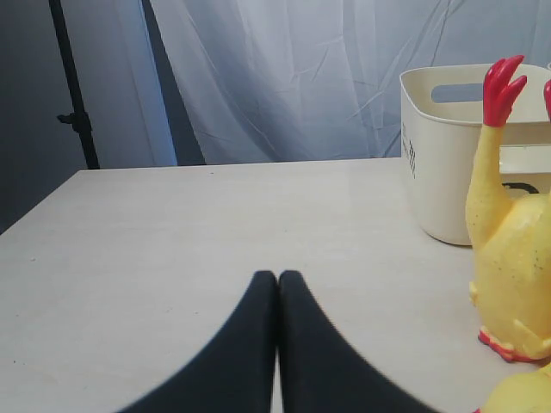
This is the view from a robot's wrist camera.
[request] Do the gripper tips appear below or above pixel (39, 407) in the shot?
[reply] above
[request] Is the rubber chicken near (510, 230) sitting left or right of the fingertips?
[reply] right
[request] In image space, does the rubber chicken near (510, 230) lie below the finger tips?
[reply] no
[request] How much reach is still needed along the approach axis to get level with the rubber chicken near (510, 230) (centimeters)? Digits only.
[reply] 16.0
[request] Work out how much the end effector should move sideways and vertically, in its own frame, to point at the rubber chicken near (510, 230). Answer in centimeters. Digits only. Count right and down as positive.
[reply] 15.8, 5.7
